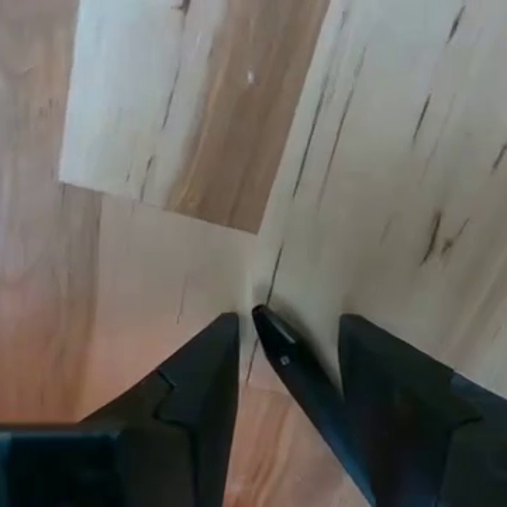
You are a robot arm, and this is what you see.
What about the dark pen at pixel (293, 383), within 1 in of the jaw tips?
yes
